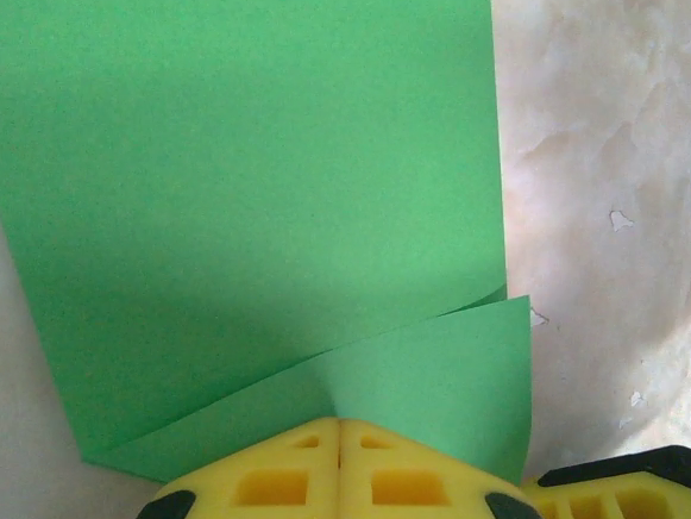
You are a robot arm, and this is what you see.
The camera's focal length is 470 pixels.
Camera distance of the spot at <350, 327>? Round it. Looks like 9 cm.
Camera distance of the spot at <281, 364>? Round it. Looks like 9 cm.
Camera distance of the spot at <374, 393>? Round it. Looks like 10 cm.
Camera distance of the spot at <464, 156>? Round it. Looks like 11 cm.
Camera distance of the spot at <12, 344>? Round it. Looks like 6 cm.
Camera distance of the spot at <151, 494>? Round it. Looks like 7 cm.
